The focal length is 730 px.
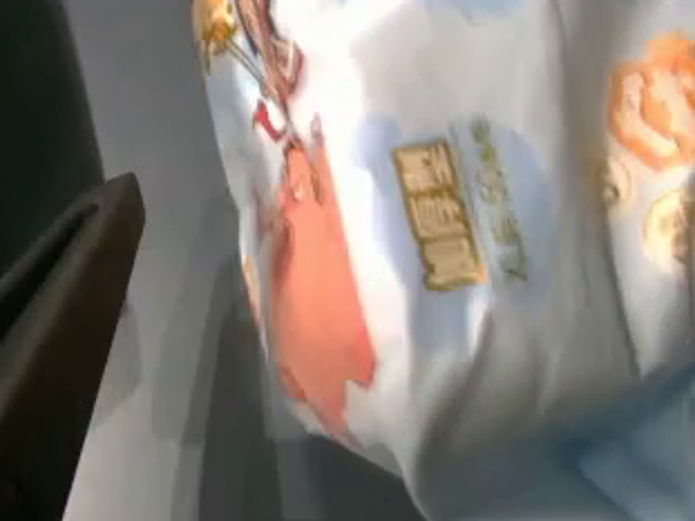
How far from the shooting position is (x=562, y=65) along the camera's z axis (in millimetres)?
92

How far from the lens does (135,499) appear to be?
0.169 meters

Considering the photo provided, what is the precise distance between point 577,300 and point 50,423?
0.066 meters

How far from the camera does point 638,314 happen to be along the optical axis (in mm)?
93

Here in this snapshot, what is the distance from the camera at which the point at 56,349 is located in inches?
3.71

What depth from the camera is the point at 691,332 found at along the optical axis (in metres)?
0.094

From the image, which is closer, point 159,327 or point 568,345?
point 568,345

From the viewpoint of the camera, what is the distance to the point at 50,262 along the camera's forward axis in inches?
4.09

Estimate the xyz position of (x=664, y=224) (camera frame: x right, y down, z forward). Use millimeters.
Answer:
(41, -5, 93)

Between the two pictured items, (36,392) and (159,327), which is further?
(159,327)

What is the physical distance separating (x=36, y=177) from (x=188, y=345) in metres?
0.056

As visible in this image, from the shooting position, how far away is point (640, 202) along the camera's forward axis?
95 millimetres

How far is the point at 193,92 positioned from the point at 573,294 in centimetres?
13.3

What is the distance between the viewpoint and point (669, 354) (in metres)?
0.094

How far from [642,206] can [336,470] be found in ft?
0.366

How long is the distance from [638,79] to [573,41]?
1.1 centimetres

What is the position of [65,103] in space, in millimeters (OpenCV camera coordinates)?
(-72, -40, 188)

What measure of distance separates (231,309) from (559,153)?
110mm

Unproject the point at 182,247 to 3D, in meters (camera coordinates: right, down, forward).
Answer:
(-0.041, -0.003, 0.183)

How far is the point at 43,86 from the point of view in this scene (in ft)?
0.617

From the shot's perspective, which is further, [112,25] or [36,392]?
[112,25]
